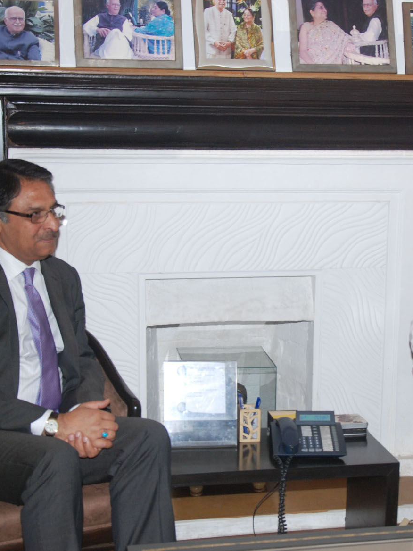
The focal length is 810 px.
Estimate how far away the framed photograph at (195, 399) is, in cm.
270.5
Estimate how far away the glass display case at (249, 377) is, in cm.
292.2
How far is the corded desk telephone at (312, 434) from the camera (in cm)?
264.6
